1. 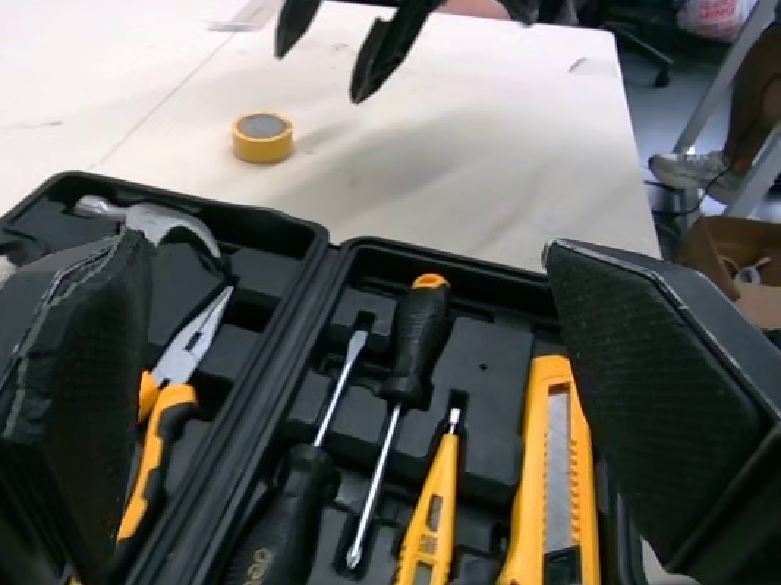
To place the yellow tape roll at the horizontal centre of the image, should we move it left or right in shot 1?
Right.
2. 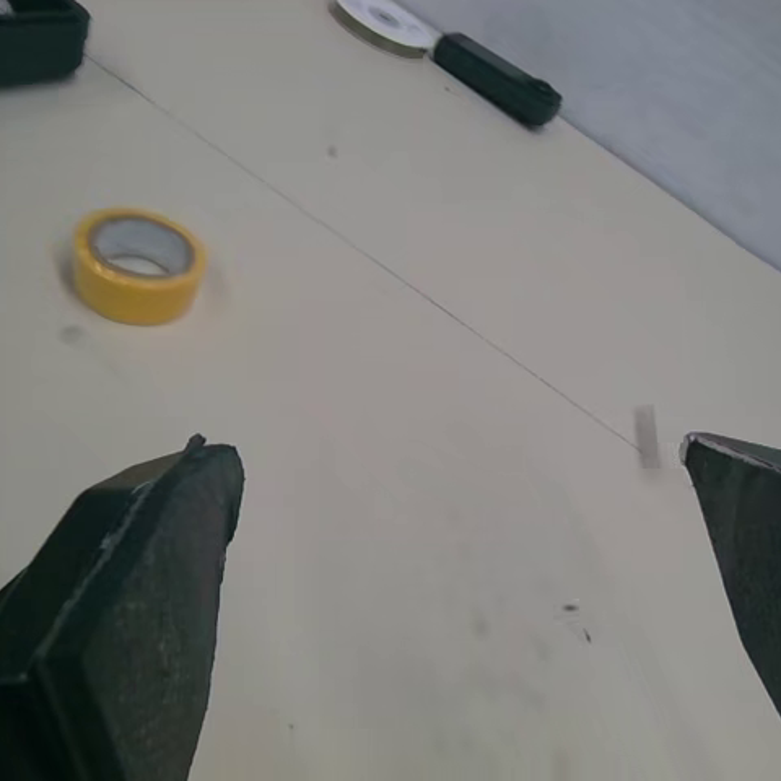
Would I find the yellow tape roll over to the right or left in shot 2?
Left.
